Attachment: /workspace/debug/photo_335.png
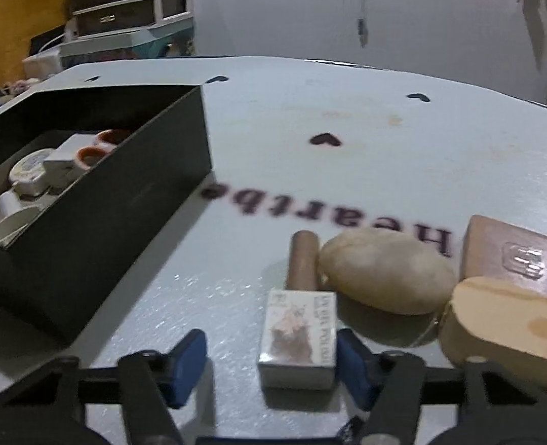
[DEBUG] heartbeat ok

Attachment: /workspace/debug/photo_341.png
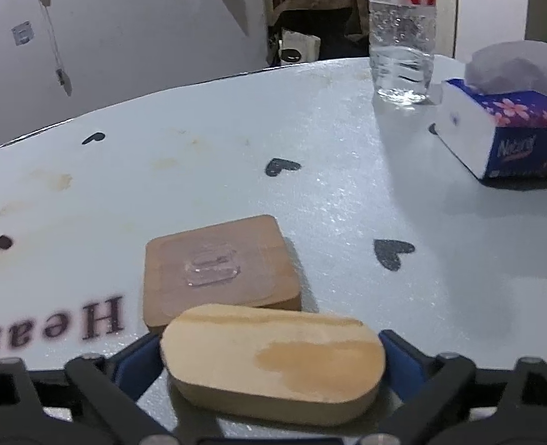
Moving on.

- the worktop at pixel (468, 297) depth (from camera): 0.172 m
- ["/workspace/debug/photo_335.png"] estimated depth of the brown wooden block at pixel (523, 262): 0.174 m
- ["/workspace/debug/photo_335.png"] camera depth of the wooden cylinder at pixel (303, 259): 0.184 m
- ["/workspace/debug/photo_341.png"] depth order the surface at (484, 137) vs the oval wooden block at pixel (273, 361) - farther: The surface at (484, 137)
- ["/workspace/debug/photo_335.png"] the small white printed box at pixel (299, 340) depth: 0.139 m
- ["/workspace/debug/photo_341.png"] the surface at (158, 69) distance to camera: 0.932 m
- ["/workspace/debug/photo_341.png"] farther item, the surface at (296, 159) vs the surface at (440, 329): The surface at (296, 159)
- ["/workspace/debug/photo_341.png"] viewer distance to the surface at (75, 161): 0.331 m
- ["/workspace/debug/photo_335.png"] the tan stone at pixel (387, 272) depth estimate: 0.163 m
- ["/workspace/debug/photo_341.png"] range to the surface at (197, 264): 0.184 m
